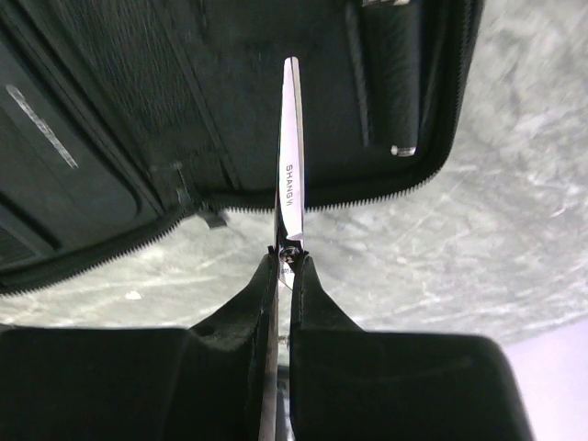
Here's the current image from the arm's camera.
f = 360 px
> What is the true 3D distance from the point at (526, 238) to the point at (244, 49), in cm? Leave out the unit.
21.7
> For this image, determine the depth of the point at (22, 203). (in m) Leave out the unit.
0.134
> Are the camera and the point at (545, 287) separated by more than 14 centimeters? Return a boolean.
True
